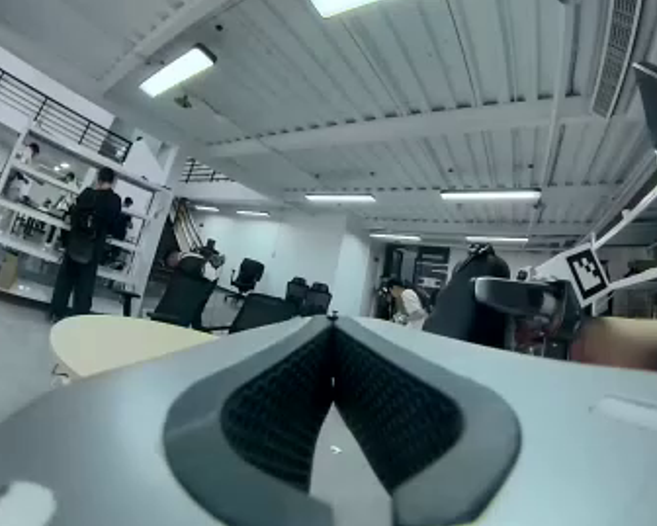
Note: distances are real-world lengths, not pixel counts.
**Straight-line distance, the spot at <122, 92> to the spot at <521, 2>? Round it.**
Approx. 452 centimeters

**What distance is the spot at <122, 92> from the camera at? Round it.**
Approx. 304 centimeters

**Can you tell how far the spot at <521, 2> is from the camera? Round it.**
Approx. 108 centimeters

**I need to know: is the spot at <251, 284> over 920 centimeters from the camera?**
No

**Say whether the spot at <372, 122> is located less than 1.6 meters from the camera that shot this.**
No

